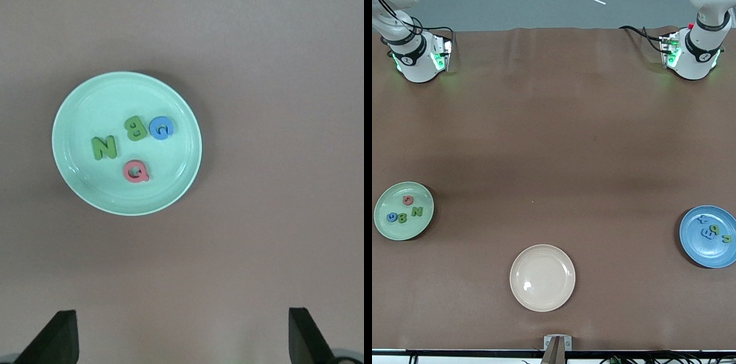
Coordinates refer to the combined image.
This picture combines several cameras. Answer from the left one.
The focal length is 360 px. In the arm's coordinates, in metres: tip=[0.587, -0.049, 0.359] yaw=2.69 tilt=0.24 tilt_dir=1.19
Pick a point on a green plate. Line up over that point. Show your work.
Green plate: at (89, 110)
Where the gripper would land: (191, 138)
Offset right in the image ≈ -0.136 m
Offset up in the image ≈ 0.038 m
Image right, in the arm's axes = (cos(yaw), sin(yaw)) = (cos(2.69), sin(2.69)) = (-0.900, 0.436)
Image up, in the arm's axes = (-sin(yaw), cos(yaw)) = (-0.436, -0.900)
Move = offset right × image right + offset up × image up = -0.136 × (-0.900, 0.436) + 0.038 × (-0.436, -0.900) = (0.106, -0.093) m
New position = tip + move = (0.587, -0.049) + (0.106, -0.093) = (0.693, -0.142) m
Length of the move = √(0.106² + (-0.093)²) = 0.141 m
Lined up already (within 0.02 m)? 0.141 ≥ 0.02, so no
